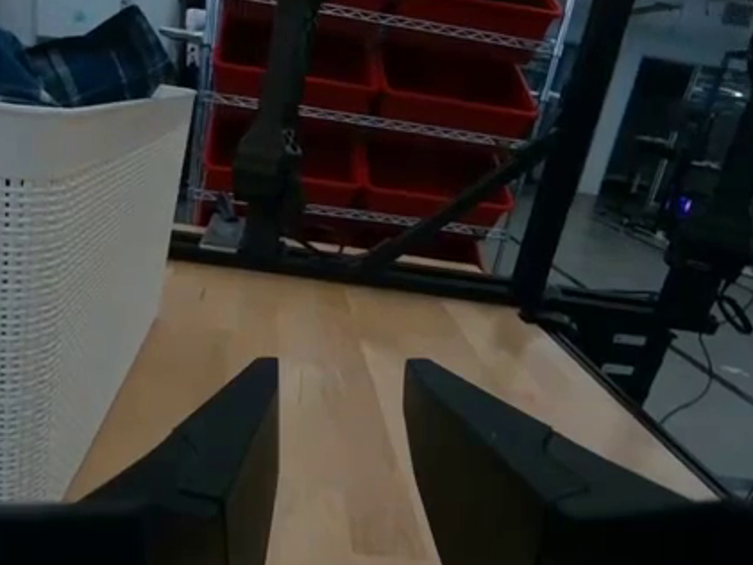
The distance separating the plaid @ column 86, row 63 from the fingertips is 302 mm.
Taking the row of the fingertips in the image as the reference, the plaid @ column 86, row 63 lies above it.
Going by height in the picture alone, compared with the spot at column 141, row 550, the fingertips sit higher.
